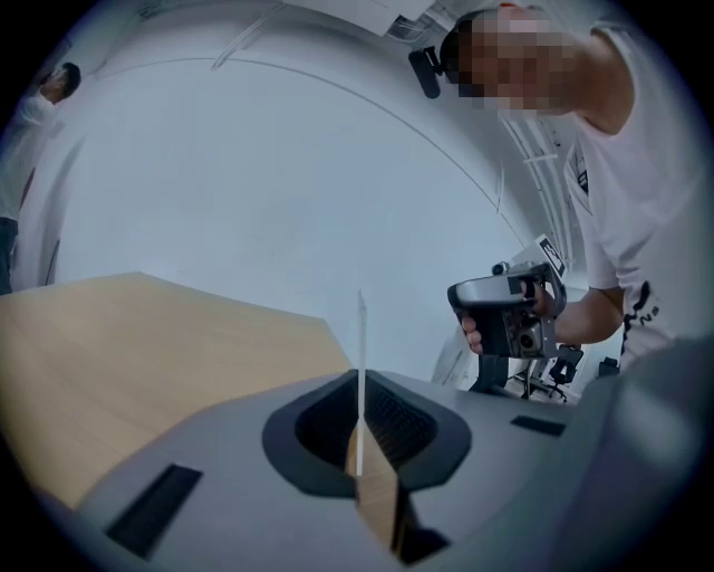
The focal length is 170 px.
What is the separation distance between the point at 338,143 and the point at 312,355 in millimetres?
977

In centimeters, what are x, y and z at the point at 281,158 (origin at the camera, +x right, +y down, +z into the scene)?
(-35.7, -60.4, 64.2)

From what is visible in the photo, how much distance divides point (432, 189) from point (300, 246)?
0.913 metres

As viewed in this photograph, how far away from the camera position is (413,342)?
1.095 m

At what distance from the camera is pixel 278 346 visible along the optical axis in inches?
16.60

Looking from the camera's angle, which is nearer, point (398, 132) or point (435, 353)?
point (398, 132)

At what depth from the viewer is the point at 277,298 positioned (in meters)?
0.743

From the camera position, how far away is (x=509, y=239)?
4.830ft

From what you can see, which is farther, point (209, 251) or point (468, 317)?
point (209, 251)

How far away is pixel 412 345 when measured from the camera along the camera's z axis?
109.8 cm

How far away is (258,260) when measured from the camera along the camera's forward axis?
2.254 feet

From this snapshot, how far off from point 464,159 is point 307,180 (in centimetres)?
130.7

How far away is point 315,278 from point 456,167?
4.406 ft

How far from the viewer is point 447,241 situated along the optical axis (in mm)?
1084

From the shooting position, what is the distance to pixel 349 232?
2.697ft

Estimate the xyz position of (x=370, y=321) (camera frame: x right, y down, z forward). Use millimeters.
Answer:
(76, 200, 945)

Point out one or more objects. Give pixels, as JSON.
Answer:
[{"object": "table", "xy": [146, 345]}, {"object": "card holder", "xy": [360, 335]}]

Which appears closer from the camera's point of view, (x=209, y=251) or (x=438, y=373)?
(x=209, y=251)
